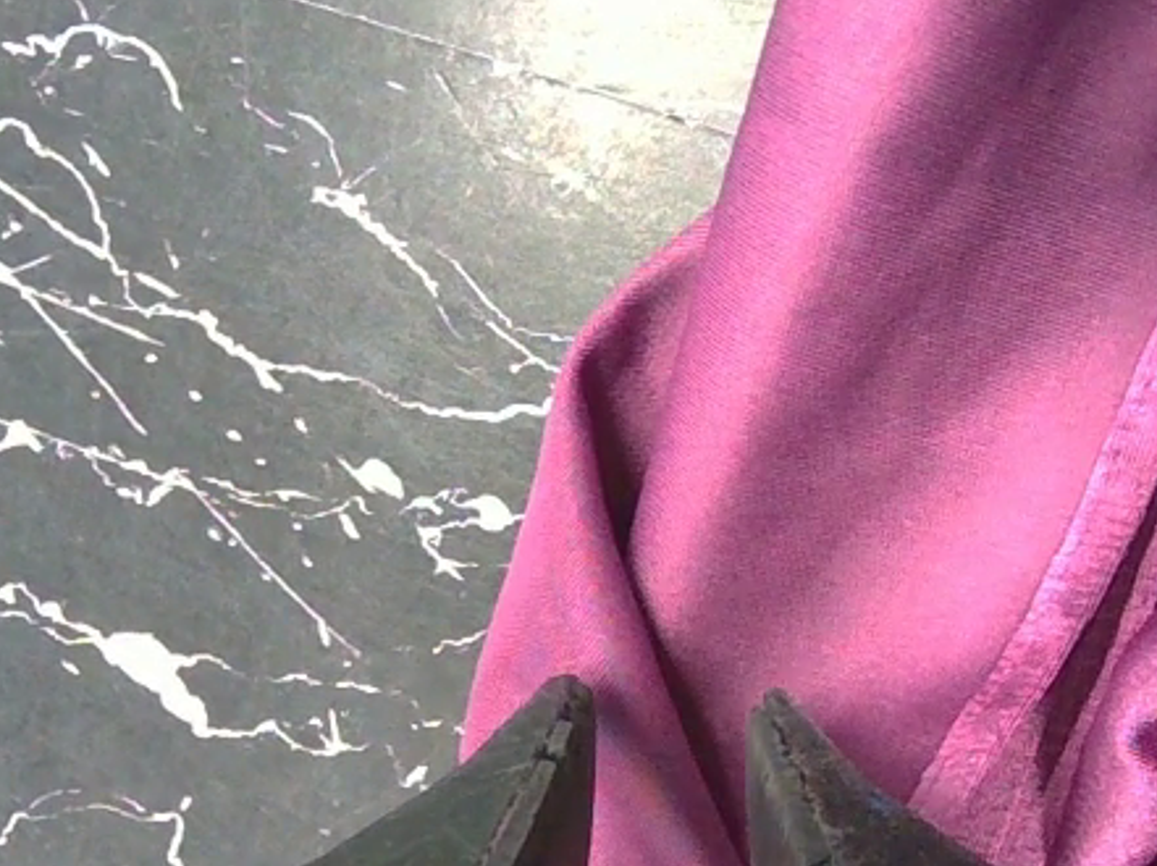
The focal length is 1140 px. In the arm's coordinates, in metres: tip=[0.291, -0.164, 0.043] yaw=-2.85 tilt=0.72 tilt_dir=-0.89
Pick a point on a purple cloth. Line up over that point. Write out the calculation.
Purple cloth: at (1000, 481)
Where the gripper would land: (694, 679)
Error right in the image ≈ 0.040 m
Error up in the image ≈ 0.029 m
Image right, in the arm's axes = (cos(yaw), sin(yaw)) = (cos(-2.85), sin(-2.85)) = (-0.958, -0.287)
Image up, in the arm's axes = (-sin(yaw), cos(yaw)) = (0.287, -0.958)
Move = error right × image right + error up × image up = 0.040 × (-0.958, -0.287) + 0.029 × (0.287, -0.958) = (-0.030, -0.039) m
New position = tip + move = (0.291, -0.164) + (-0.030, -0.039) = (0.261, -0.203) m
Length of the move = √((-0.030)² + (-0.039)²) = 0.049 m
Lined up before moving (within 0.02 m)? 0.049 ≥ 0.02, so no
